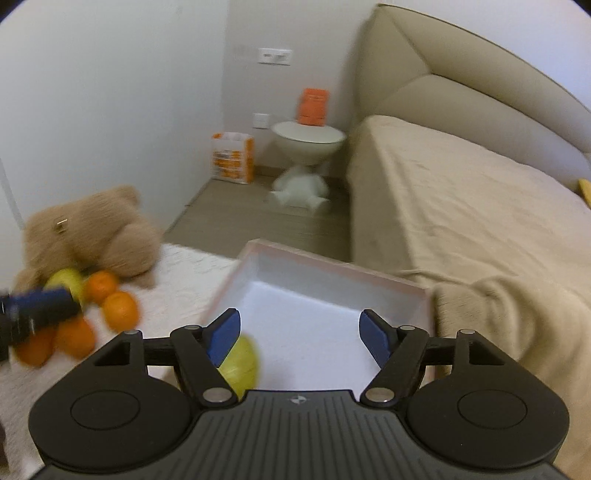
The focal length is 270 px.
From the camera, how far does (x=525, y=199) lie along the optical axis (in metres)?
0.650

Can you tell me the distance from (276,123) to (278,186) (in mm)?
379

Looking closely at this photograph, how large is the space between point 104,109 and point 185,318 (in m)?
0.737

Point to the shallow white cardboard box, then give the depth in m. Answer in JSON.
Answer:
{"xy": [334, 264], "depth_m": 0.283}

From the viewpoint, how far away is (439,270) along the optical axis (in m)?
0.371

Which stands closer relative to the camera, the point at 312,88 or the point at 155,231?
the point at 155,231

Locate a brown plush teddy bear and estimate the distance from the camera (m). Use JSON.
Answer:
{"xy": [92, 233], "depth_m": 0.245}

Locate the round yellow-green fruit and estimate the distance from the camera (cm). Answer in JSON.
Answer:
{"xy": [242, 364], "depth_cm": 20.4}

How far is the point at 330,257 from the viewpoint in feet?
3.891

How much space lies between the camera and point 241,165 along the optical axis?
1484 mm

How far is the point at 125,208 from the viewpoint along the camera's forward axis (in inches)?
10.66

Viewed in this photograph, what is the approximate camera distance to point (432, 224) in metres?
0.454

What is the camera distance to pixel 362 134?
1.080 meters

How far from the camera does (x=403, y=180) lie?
2.014ft

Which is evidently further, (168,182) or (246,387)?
(168,182)

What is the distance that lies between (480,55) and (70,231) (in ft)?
4.993

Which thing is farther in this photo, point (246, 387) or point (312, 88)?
point (312, 88)

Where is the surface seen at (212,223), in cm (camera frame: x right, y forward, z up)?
(-41.8, 126.9, 12.8)

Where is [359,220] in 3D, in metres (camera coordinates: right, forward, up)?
(0.198, 0.913, 0.102)

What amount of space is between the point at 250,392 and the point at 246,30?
1603 mm

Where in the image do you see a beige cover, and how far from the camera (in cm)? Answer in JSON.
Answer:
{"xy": [461, 192], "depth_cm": 56.4}

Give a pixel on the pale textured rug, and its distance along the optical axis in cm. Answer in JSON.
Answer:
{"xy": [184, 266], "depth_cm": 34.1}
